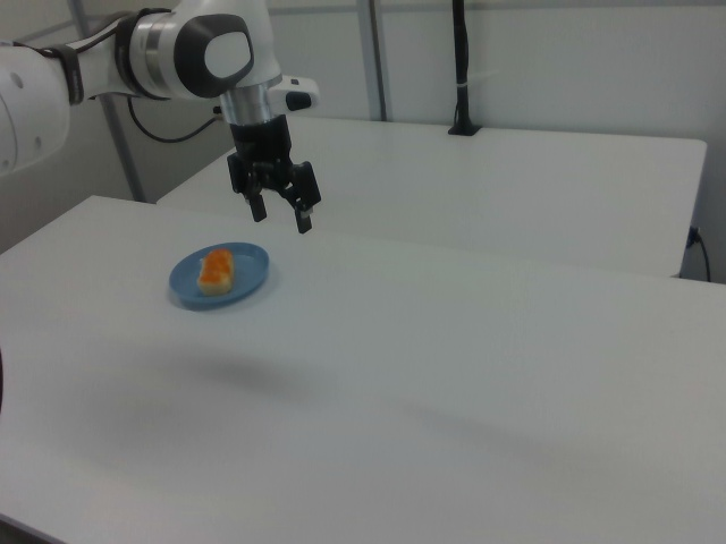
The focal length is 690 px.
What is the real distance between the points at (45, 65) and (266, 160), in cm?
33.1
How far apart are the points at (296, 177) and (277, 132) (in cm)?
6.4
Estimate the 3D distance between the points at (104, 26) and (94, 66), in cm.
6.2
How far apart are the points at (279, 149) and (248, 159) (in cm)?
4.3
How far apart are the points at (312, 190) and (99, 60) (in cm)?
30.5
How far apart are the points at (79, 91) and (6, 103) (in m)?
0.195
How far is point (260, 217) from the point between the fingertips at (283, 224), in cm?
4.4
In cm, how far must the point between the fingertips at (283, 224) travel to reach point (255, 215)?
4.6
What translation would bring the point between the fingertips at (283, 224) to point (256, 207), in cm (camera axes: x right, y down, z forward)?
-4.0, -2.6, 1.2
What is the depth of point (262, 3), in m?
0.832
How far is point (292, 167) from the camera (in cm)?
91.4
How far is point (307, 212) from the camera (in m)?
0.953
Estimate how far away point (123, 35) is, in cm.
78.9
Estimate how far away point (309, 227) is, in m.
0.961
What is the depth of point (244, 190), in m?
0.995
